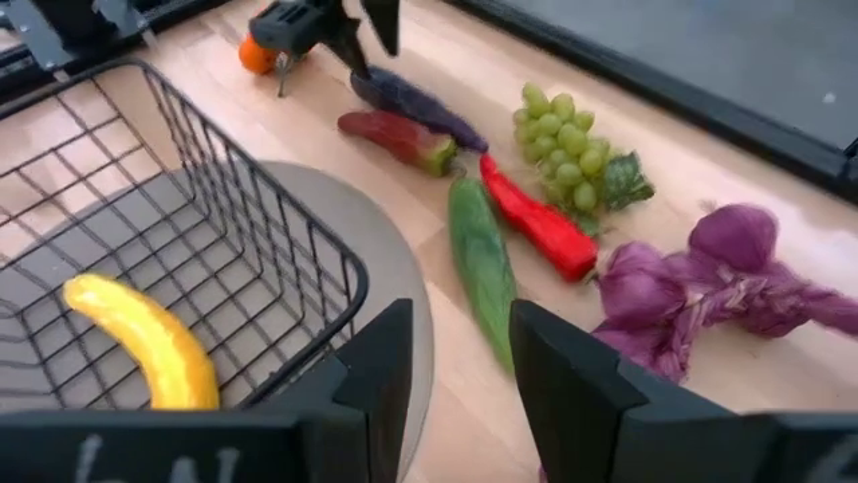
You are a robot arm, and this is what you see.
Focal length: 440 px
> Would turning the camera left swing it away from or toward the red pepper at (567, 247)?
away from
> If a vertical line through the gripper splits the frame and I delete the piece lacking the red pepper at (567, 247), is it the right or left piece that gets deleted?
left
